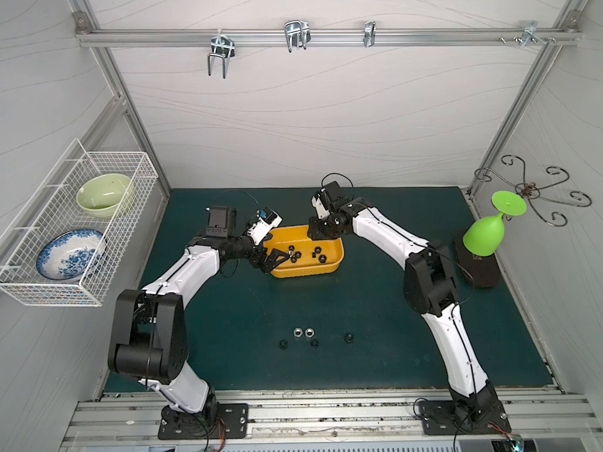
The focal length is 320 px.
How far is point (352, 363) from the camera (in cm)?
84.4
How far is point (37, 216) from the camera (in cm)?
63.1
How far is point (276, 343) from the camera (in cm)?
86.8
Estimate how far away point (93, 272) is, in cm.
58.0
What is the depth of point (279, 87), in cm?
93.3
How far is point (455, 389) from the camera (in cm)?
67.0
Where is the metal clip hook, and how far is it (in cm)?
(298, 37), 77.9 cm
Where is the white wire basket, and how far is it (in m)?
(70, 242), 0.649 m
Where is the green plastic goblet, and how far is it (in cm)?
(484, 236), 80.3 cm
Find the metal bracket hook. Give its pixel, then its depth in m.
(531, 33), 0.780 m
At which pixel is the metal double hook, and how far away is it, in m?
(222, 46), 0.798 m
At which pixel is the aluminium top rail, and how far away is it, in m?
(553, 36), 0.802 m
